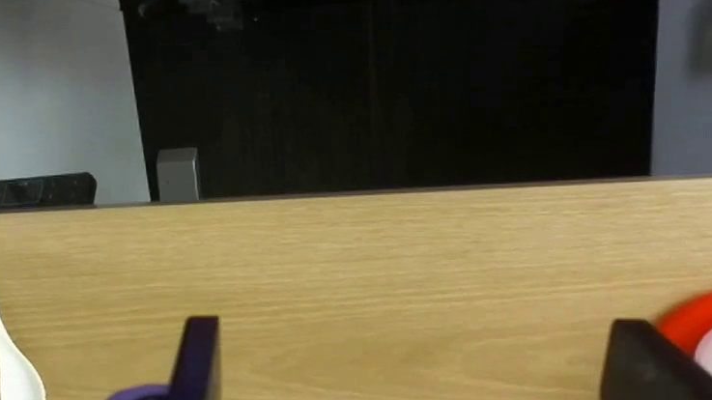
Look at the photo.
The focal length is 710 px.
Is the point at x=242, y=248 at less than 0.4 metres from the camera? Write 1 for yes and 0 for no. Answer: 0
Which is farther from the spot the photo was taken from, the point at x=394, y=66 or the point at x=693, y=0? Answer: point at x=394, y=66
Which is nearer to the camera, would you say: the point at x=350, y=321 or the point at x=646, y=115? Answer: point at x=350, y=321
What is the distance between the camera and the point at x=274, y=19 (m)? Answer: 1.27
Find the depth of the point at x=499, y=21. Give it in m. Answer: 1.24
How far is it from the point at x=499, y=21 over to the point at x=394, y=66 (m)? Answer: 0.19
